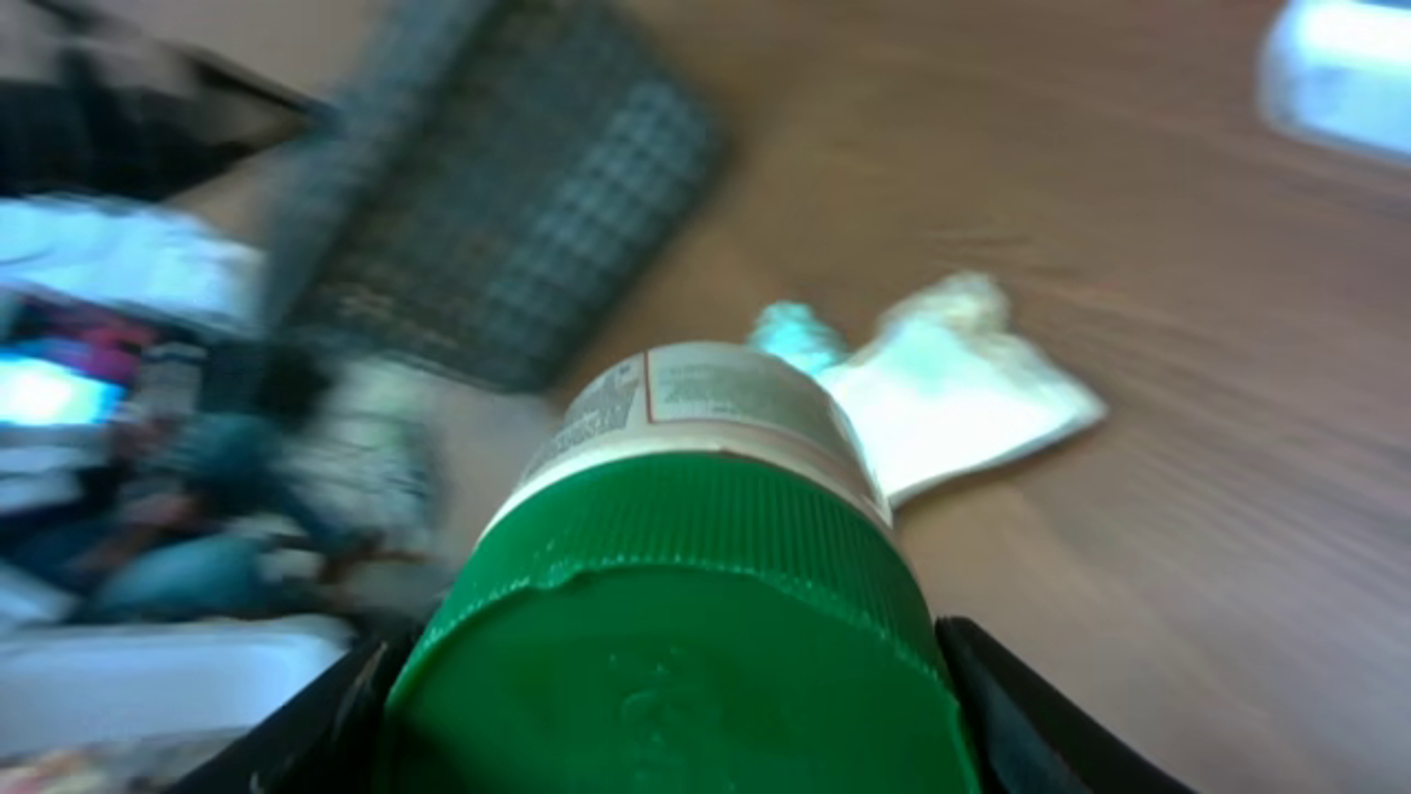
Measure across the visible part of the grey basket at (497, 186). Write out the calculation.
Actual span ≈ 35.3 cm
Edges: (345, 97), (625, 290)
Span in pixels = √((625 - 345)² + (290 - 97)²) = 340 px
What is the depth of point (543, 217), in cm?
60.9
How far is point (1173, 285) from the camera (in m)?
0.374
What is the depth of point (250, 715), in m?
0.447
